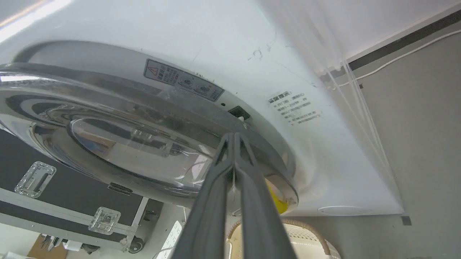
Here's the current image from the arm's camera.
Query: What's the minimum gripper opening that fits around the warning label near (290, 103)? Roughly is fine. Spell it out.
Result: Three centimetres
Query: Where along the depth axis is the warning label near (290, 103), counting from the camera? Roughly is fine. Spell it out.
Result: Sixteen centimetres
